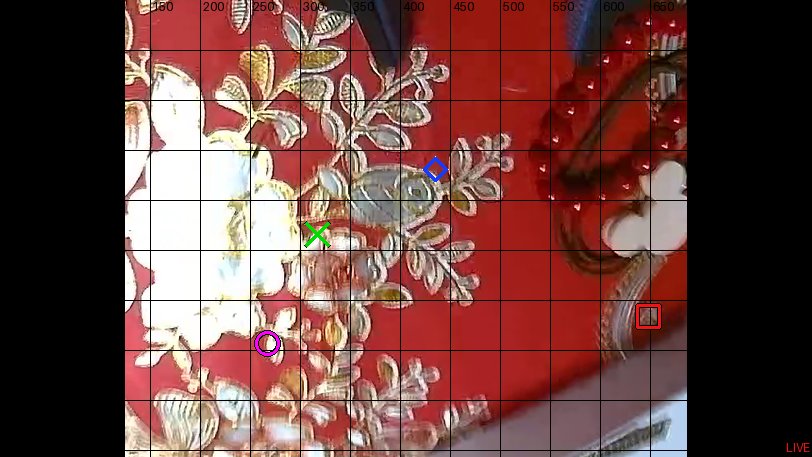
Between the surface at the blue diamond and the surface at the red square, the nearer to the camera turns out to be the surface at the blue diamond.
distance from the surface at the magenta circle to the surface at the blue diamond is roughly 7.9 centimeters
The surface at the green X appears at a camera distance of 14.6 centimeters.
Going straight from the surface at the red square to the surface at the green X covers 13.3 centimeters.
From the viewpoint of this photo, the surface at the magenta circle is 16.0 centimeters away.
